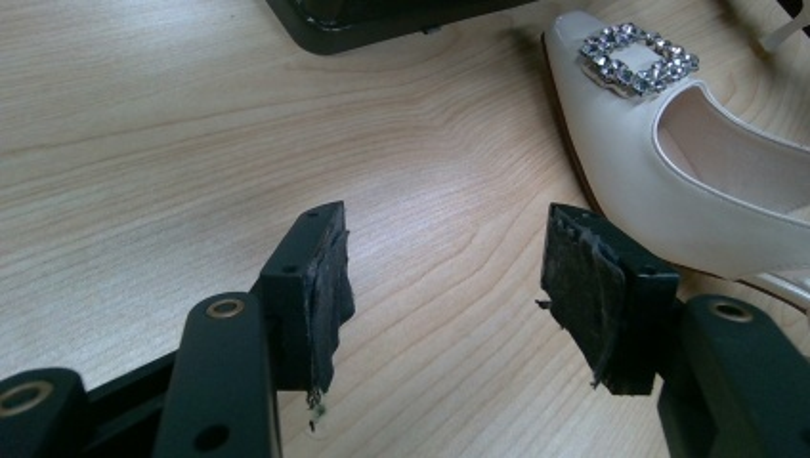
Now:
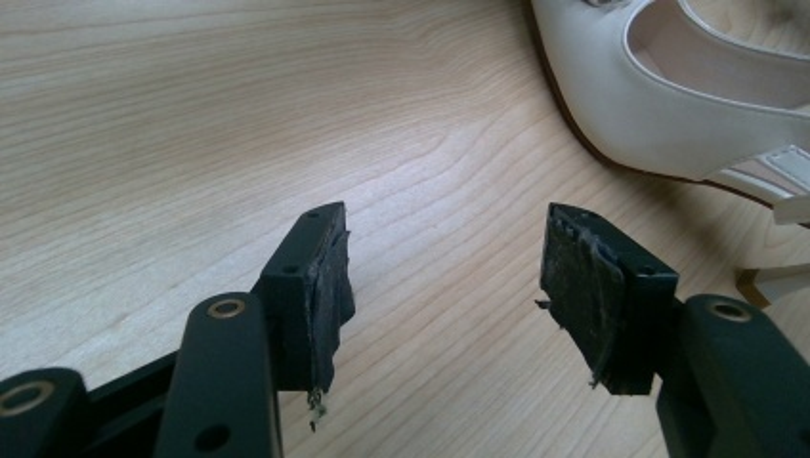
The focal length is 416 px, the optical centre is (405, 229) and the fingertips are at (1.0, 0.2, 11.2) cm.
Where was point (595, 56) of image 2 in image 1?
[624, 150]
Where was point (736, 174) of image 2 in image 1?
[775, 279]
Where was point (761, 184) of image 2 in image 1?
[798, 291]
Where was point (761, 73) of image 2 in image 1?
[785, 165]
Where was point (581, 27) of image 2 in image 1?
[609, 119]
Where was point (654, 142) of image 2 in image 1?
[685, 239]
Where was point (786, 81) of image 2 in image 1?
[804, 173]
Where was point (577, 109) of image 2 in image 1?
[605, 199]
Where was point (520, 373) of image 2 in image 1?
out of view
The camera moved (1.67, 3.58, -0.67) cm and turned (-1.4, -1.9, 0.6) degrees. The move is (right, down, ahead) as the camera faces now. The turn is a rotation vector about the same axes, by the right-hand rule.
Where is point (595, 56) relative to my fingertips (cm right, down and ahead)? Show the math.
Same point in image 1: (624, 150)
Lens distortion: small
Without the rotation = (624, 150) rotated by (1.4, 1.9, -0.6) degrees = (642, 135)
Disparity in y = 135 - 56 = 79 px
Pixels from centre = 135 - 229 = -94 px
Depth = (focal length * move down - pixels from centre * move ahead) / disparity = (416 * 3.58 - (-94) * (-0.67)) / 79 = (1489.28 - 62.98) / 79 = 1426.3 / 79 = 18.1 cm
Right of the camera = (x - centre x) * depth / focal length = (595 - 405) * 18.1 / 416 = 8.3 cm
Down from the camera = (y - centre y) * depth / focal length = (56 - 229) * 18.1 / 416 = -7.5 cm
Offset = (right, down, depth) - fingertips = (8.3, -7.5, 18.1) - (1.0, 0.2, 11.2) = (7.3, -7.7, 6.9) cm
Between the fingers? no
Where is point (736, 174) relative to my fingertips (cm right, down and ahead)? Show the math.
Same point in image 1: (775, 279)
Lens distortion: small
Without the rotation = (775, 279) rotated by (1.4, 1.9, -0.6) degrees = (800, 266)
Disparity in y = 266 - 174 = 92 px
Pixels from centre = 266 - 229 = 37 px
Depth = (focal length * move down - pixels from centre * move ahead) / disparity = (416 * 3.58 - 37 * (-0.67)) / 92 = (1489.28 - (-24.79)) / 92 = 1514.07 / 92 = 16.5 cm
Right of the camera: about 13.3 cm
Down from the camera: about -2.2 cm
Offset = (right, down, depth) - fingertips = (13.3, -2.2, 16.5) - (1.0, 0.2, 11.2) = (12.3, -2.4, 5.3) cm
Between the fingers? no
